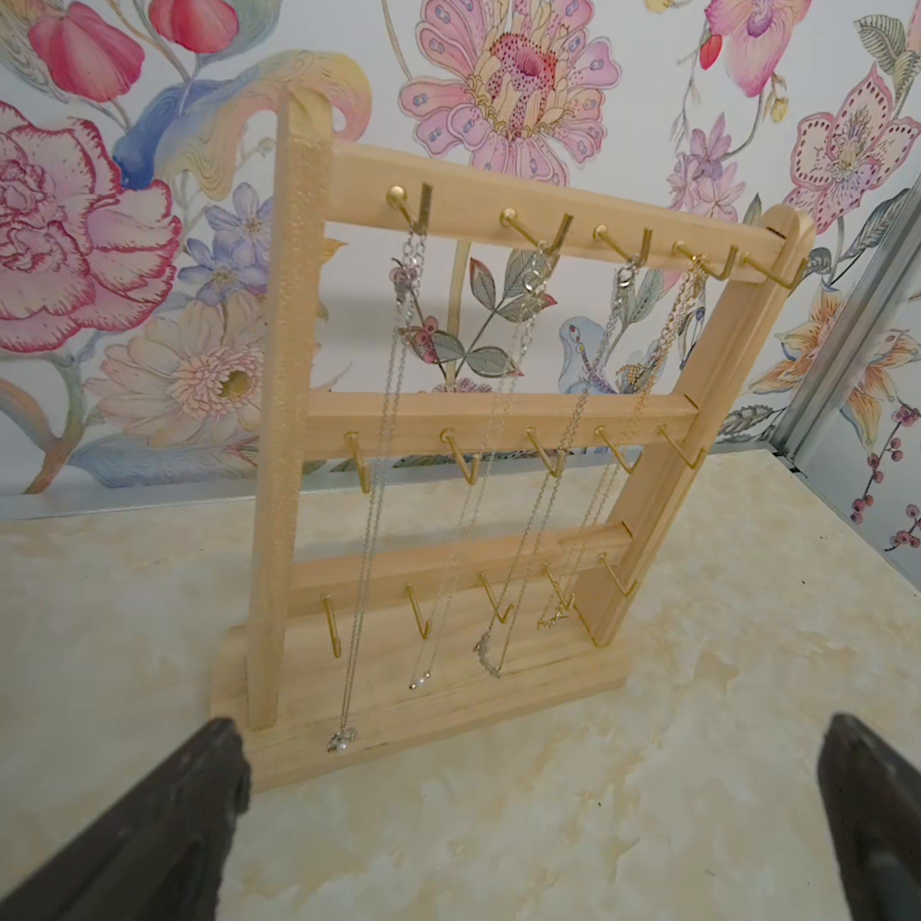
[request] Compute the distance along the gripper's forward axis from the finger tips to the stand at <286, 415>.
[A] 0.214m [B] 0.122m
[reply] B
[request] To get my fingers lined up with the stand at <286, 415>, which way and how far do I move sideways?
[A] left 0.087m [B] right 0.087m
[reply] A
